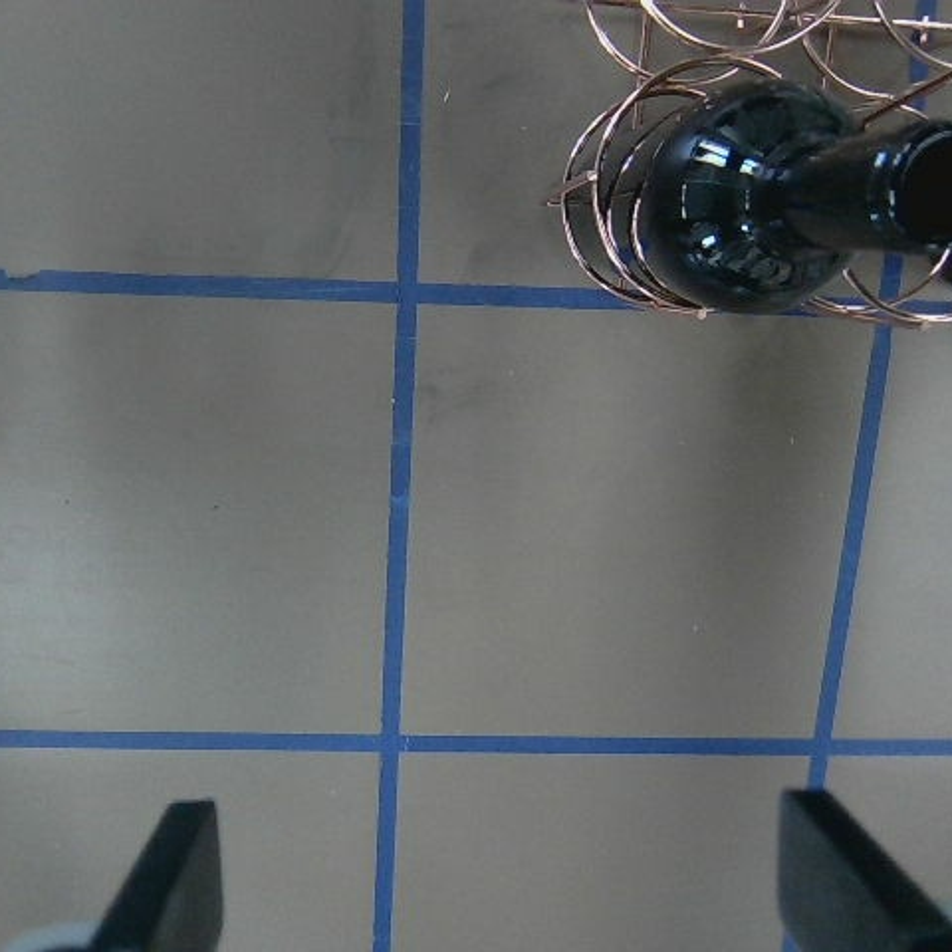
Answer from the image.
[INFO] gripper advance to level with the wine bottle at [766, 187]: 0.11 m
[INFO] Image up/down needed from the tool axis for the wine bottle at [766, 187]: up
